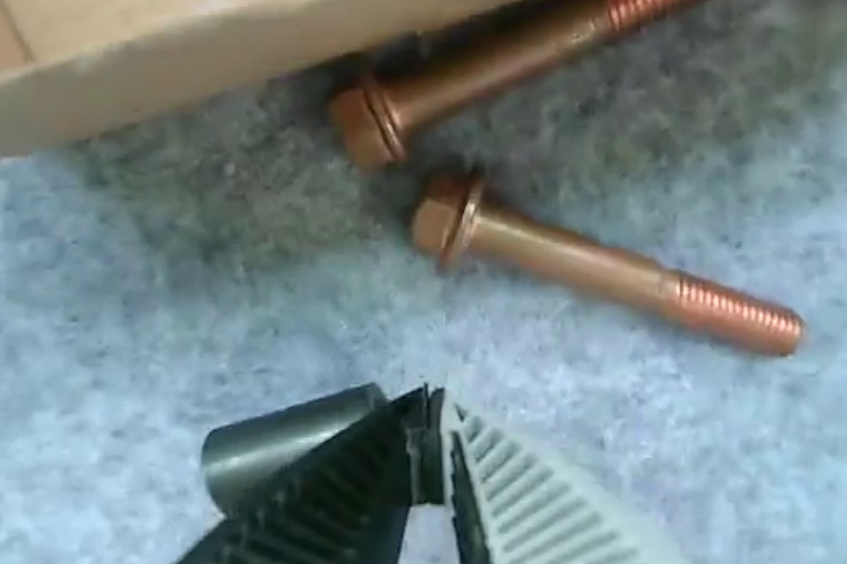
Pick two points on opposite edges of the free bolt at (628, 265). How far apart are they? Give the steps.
Physical span ≈ 7.1 cm
Endpoints: (418, 209), (784, 307)
Span in the image = √((784 - 418)² + (307 - 209)²) = 379 px
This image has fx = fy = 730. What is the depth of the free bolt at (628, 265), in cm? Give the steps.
Distance from the camera = focal length · physical span / span in the image = 730 · 7.1 / 379 = 13.7 cm
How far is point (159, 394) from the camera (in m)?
0.15
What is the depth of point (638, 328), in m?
0.14
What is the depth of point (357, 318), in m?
0.14
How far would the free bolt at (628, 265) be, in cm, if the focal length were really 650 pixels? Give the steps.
Distance from the camera = focal length · physical span / span in the image = 650 · 7.1 / 379 = 12.2 cm
